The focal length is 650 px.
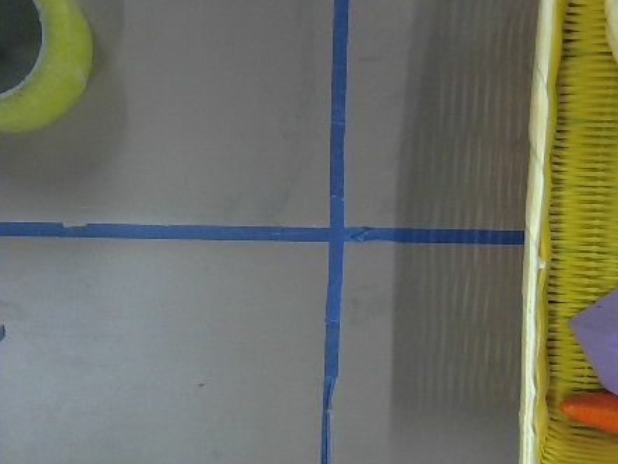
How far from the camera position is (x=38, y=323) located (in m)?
0.452

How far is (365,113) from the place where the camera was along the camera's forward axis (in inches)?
17.87

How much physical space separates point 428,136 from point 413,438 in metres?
0.216

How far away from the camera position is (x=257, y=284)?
1.498ft

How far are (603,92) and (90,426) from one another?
16.86 inches

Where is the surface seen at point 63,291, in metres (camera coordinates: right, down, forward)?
(-0.174, 0.042, 0.451)

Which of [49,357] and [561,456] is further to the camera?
[49,357]

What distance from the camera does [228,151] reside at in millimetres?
451

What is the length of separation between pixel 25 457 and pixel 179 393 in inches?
4.84

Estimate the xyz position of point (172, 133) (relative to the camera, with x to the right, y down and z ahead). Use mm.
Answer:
(-94, -68, 449)

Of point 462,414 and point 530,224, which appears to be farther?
point 462,414

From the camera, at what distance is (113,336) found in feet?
1.490

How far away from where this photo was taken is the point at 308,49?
450 mm

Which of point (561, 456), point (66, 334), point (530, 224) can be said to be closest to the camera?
point (530, 224)

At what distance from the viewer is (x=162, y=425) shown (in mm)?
459

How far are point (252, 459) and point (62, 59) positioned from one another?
30.0 centimetres

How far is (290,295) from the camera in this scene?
458mm

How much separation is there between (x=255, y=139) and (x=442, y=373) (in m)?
0.213

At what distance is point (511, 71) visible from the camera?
457mm

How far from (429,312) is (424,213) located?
7.1 centimetres

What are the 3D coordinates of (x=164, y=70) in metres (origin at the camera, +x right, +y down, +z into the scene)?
(-0.099, -0.110, 0.447)

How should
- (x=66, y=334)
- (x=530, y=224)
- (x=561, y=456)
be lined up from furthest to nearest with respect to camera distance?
(x=66, y=334), (x=561, y=456), (x=530, y=224)
